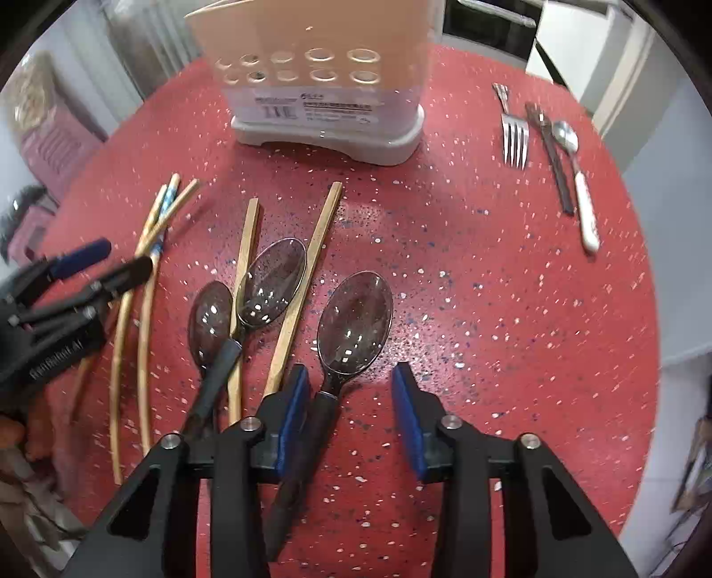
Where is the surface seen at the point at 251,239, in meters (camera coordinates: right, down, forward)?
(-0.057, -0.038, 0.151)

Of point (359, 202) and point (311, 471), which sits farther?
point (359, 202)

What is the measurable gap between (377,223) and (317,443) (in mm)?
122

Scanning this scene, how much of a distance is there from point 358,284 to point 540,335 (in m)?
0.107

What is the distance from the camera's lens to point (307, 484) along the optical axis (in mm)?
111

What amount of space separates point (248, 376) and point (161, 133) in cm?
31.7

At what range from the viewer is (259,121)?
0.163 m

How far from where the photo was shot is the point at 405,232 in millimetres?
151

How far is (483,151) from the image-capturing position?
173 millimetres

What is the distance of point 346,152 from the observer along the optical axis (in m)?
0.166

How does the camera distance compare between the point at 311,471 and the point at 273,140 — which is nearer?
the point at 311,471

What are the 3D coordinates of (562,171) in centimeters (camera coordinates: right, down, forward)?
(18.5, -11.4, 16.1)

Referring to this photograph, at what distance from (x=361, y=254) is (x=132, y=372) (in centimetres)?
16.5

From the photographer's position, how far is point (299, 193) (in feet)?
0.546

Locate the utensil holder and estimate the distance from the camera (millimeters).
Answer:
(325, 80), 116 millimeters

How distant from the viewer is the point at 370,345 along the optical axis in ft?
0.404

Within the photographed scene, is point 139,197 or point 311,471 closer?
point 311,471

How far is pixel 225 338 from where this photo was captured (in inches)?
5.18
